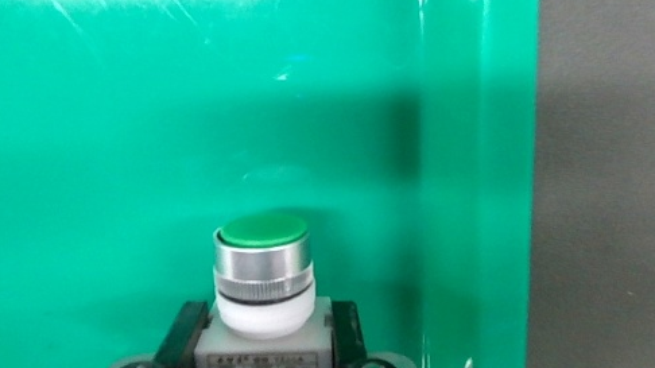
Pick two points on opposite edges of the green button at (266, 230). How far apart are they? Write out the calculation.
Physical size ≈ 2.4 cm
Opposite edges: (221, 235), (306, 226)
Apparent size = √((306 − 221)² + (235 − 226)²) = 85 px
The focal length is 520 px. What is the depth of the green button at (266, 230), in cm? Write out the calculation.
Distance from the camera = focal length × physical size / apparent size = 520 × 2.4 / 85 = 14.7 cm
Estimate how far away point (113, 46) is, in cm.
16.1
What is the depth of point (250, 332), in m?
0.140
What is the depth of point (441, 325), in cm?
16.7
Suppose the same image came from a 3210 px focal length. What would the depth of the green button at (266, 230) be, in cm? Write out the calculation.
Distance from the camera = focal length × physical size / apparent size = 3210 × 2.4 / 85 = 90.6 cm
